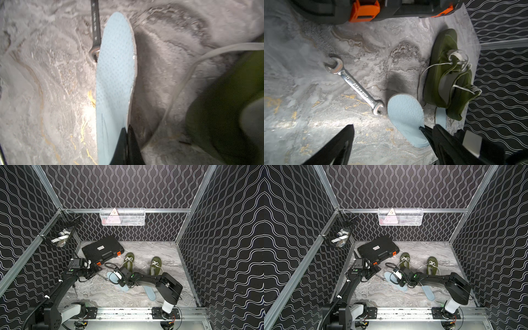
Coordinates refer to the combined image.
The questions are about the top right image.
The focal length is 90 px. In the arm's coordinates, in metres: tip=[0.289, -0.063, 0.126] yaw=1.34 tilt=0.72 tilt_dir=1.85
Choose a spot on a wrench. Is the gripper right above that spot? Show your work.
Wrench: pixel (355, 85)
Going straight down, the gripper lands at: (358, 97)
Error right in the picture ~ -0.006 m
Error up in the picture ~ 0.024 m
Picture right, in the arm's axes = (cos(yaw), sin(yaw)) = (cos(1.34), sin(1.34)) = (0.229, 0.973)
Picture up, in the arm's axes = (-sin(yaw), cos(yaw)) = (-0.973, 0.229)
Move = error right * picture right + error up * picture up = -0.006 * (0.229, 0.973) + 0.024 * (-0.973, 0.229) = (-0.025, 0.000) m
Target = tip + move = (0.289, -0.063) + (-0.025, 0.000) = (0.264, -0.063) m
Length of the move = sqrt((-0.025)**2 + 0.000**2) = 0.025 m
Lined up (within 0.02 m)? 0.025 >= 0.02, so no
